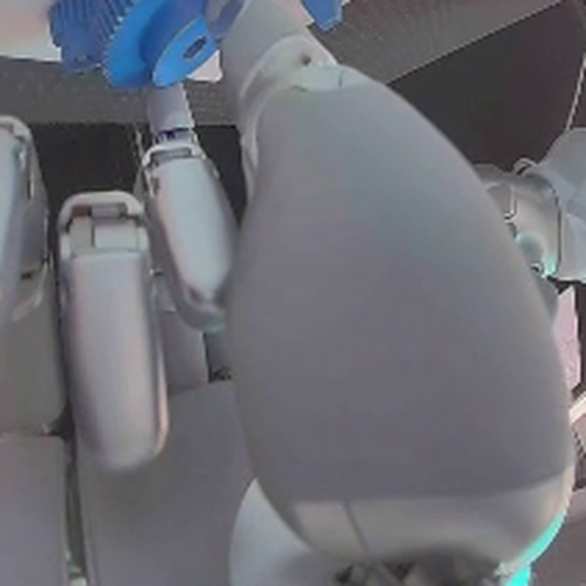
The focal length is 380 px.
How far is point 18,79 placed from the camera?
0.493ft

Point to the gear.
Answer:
[173, 1]

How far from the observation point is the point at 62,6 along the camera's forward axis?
10.8cm

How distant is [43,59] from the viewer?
0.463 ft

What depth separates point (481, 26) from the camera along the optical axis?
16.83 inches

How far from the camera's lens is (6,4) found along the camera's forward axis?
0.094 m

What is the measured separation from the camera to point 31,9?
10.4cm

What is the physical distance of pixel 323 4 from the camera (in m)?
0.167

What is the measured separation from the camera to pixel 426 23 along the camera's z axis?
0.338 meters
